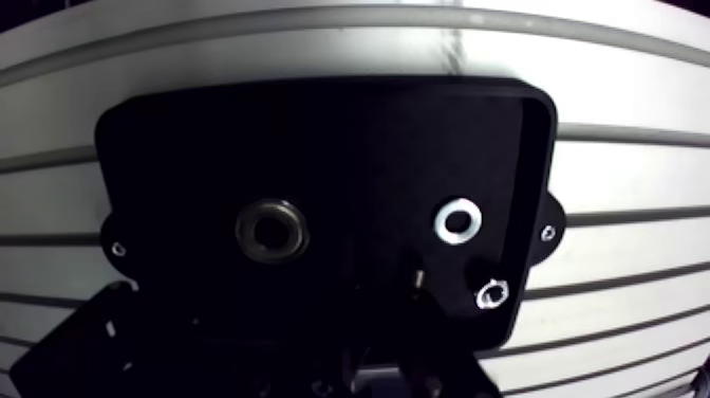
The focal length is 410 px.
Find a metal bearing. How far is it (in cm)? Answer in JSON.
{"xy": [275, 209], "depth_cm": 17.4}
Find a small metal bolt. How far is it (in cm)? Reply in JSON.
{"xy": [548, 232], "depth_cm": 18.8}
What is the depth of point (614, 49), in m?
0.154
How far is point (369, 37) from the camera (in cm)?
15.3
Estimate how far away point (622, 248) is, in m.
0.207
